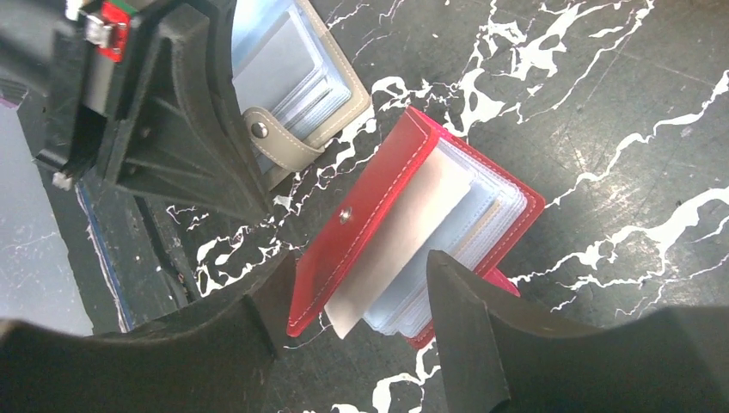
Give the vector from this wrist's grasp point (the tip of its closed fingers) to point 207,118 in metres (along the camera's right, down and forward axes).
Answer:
(-0.069, -0.061, 0.019)

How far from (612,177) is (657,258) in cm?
3.9

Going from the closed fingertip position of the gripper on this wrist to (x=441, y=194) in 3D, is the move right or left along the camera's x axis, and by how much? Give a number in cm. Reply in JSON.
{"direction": "right", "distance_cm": 2.9}

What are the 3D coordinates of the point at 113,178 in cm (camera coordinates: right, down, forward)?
(-12.3, -1.6, 18.0)

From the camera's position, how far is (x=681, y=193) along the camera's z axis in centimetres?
15.5

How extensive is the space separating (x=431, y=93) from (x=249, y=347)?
0.532 feet

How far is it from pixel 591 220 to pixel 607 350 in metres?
0.147

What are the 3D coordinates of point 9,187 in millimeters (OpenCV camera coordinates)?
(-415, -27, 431)

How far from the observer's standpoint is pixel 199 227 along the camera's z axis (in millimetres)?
288

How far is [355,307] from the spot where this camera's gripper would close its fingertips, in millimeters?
24

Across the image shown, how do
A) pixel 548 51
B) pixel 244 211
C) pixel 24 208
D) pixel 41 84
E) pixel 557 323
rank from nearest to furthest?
pixel 557 323 < pixel 41 84 < pixel 548 51 < pixel 244 211 < pixel 24 208

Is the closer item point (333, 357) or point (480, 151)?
point (480, 151)

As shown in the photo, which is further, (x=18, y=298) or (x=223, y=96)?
(x=18, y=298)

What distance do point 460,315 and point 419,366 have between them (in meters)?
0.127

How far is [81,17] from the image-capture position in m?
0.120

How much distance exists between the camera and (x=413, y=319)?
0.186m

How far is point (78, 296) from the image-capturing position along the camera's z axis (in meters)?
0.367

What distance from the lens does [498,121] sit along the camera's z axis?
7.38 inches

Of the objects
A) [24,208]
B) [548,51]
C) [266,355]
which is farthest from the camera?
[24,208]

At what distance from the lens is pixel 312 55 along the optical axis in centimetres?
21.2

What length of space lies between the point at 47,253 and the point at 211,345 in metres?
0.451

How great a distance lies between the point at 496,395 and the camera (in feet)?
0.235

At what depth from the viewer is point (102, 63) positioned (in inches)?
5.22

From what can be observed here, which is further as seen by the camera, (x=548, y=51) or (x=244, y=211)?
(x=244, y=211)

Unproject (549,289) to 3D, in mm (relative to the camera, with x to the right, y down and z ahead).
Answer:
(89, 38, 178)

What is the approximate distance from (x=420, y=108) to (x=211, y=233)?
0.181 meters

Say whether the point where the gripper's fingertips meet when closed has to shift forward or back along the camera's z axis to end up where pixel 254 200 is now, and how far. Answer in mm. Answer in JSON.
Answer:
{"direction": "forward", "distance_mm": 61}
